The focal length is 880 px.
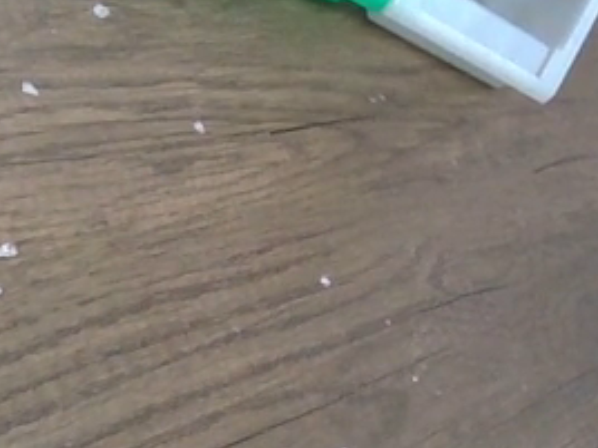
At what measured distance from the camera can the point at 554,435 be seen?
16.41 inches

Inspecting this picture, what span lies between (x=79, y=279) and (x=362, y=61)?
231mm

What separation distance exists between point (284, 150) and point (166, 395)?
0.145m

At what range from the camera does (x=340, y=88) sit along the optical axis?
1.497 ft

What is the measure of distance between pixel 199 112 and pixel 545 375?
0.695 ft

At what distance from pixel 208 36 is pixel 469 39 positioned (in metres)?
0.150

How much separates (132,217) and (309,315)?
0.084 m

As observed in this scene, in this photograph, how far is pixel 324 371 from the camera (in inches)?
13.89

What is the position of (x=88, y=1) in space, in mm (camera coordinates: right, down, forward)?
(-92, -96, 384)

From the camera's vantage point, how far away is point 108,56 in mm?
374

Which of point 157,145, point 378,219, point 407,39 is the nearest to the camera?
point 157,145

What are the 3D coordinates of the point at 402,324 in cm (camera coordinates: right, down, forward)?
(4.6, 4.6, 39.4)

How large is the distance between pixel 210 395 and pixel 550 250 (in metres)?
0.252

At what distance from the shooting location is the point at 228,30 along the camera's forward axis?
429mm

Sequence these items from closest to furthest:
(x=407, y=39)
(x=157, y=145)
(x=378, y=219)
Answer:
1. (x=157, y=145)
2. (x=378, y=219)
3. (x=407, y=39)

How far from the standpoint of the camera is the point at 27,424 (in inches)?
10.56

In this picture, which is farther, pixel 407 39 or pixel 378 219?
pixel 407 39

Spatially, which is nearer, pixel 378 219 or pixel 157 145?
pixel 157 145

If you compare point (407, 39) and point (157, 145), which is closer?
point (157, 145)

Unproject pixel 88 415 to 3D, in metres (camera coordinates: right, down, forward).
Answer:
(-0.070, 0.064, 0.282)

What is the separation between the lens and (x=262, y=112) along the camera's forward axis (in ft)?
1.354

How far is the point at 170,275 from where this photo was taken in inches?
13.11

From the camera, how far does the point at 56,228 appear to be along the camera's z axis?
31.4 centimetres
